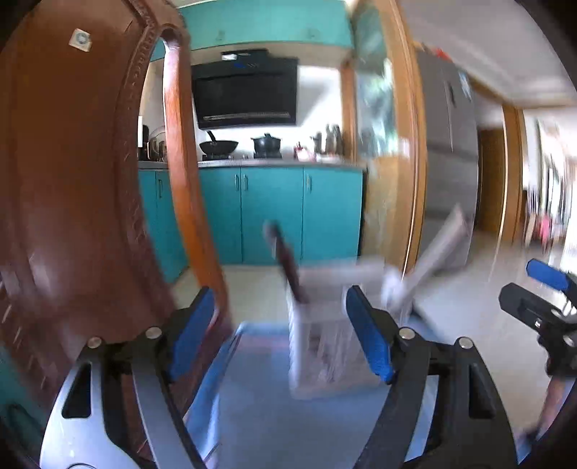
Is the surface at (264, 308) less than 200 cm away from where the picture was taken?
yep

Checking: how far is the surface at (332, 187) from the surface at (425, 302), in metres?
0.994 m

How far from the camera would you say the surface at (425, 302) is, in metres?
1.136 m

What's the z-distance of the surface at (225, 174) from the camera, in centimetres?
143.2 cm

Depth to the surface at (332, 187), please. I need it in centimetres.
145.3 cm

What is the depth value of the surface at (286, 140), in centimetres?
183.1 cm

